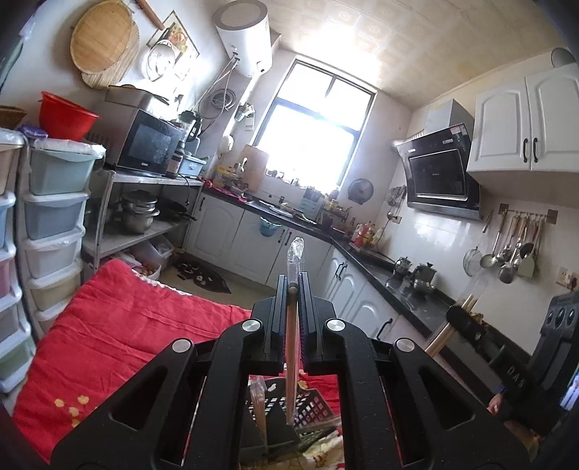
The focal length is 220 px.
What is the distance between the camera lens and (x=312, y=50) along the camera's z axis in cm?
198.0

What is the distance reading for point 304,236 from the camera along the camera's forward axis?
1.92 meters

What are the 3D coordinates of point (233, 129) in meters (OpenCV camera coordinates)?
(-0.597, -1.085, 2.164)

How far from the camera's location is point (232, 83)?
181.8 cm

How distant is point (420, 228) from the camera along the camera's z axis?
1609 millimetres

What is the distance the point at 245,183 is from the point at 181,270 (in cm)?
108.3

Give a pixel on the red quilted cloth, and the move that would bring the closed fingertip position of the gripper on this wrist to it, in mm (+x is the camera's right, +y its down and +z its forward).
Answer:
(136, 325), offset (-317, 163, 225)

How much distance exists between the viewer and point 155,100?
2.348 ft

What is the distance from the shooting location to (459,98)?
1.36 metres

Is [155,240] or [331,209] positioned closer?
[155,240]

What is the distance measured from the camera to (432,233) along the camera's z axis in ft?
4.74

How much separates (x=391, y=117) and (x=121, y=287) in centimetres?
298.8

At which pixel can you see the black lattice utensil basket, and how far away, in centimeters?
[307,404], 26.5 centimeters

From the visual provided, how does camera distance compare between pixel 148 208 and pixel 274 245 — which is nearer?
pixel 148 208

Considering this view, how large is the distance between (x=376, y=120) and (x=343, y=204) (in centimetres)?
115.2

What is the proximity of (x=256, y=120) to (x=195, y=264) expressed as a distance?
5.342 ft

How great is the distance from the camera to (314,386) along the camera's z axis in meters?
0.41

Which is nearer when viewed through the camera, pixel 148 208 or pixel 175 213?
pixel 148 208

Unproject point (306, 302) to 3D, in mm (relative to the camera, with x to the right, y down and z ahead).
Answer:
(8, 31, 93)
